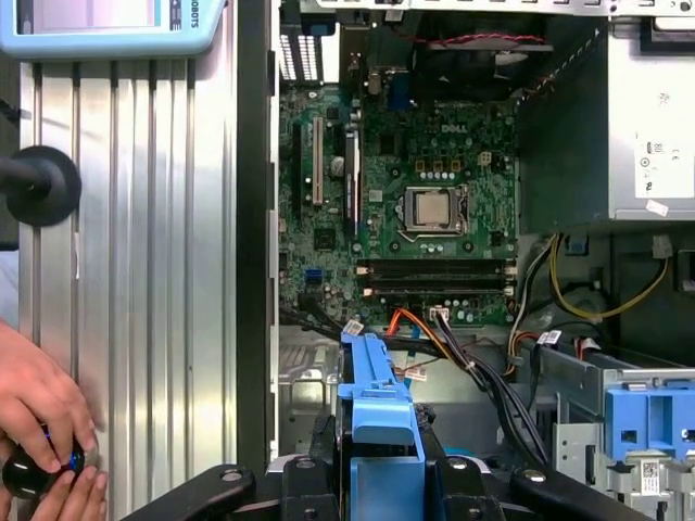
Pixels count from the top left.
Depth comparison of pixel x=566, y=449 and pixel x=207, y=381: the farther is pixel x=207, y=381.
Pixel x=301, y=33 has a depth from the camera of 31.9 cm.
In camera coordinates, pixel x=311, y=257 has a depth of 43.3 cm.
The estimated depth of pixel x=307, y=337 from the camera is 44.3 cm.
